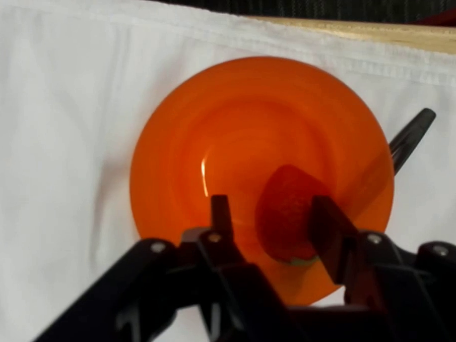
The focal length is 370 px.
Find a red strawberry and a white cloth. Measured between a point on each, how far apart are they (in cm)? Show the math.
Red strawberry: pixel (285, 212), depth ≈ 17.9 cm
White cloth: pixel (25, 151), depth ≈ 22.0 cm
Difference in the image plane ≈ 14.9 cm
Depth difference = 22.0 - 17.9 = 4.1 cm
Distance = sqrt(difference in the image plane^2 + depth difference^2) = sqrt(14.9^2 + 4.1^2) = 15.5 cm
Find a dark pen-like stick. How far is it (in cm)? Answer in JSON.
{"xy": [410, 133], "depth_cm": 20.2}
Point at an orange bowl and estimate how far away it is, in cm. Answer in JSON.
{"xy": [248, 126], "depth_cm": 18.2}
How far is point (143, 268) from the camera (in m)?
0.10
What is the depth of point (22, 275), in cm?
23.5
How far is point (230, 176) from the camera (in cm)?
18.9
